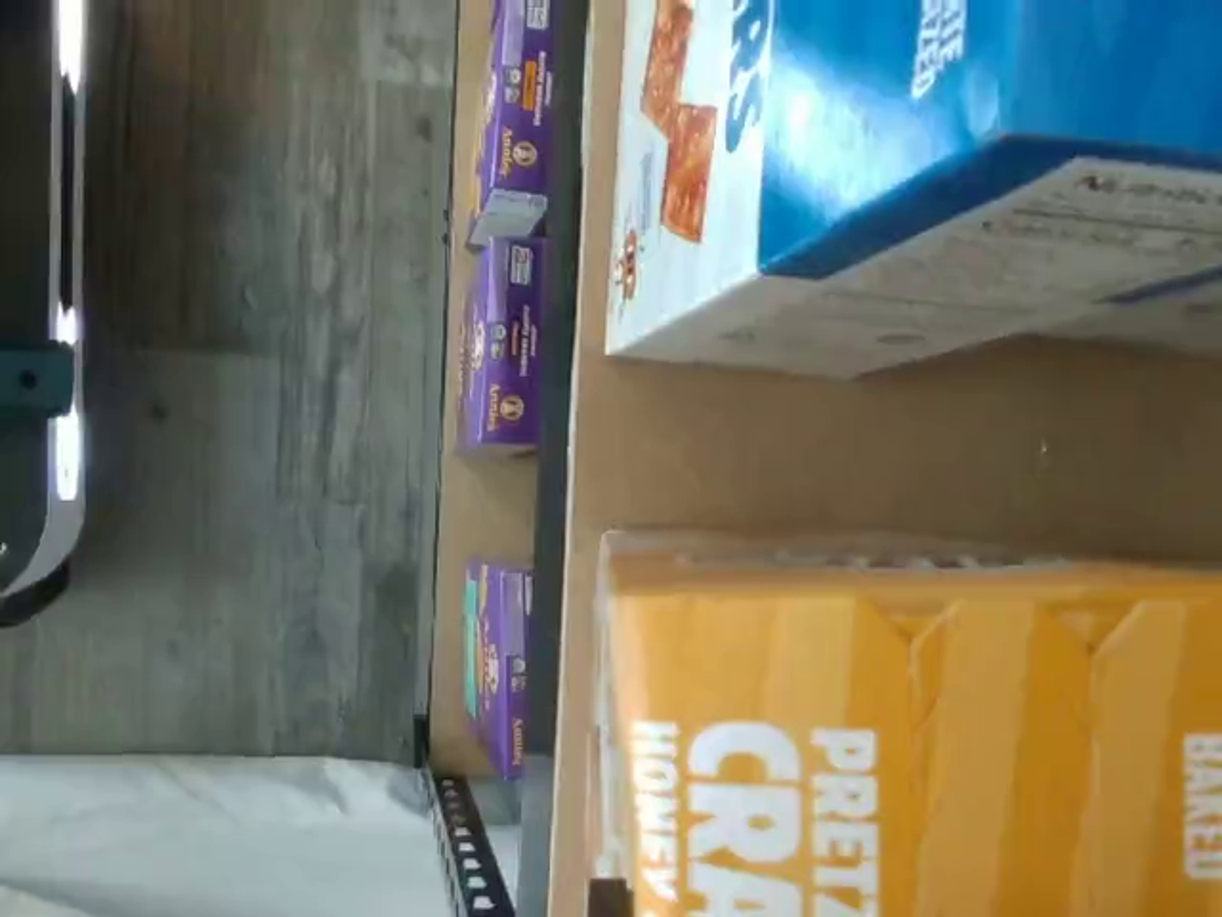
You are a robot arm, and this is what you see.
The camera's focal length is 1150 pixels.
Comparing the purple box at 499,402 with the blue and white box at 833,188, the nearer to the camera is the blue and white box.
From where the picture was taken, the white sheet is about ninety-four centimetres away.
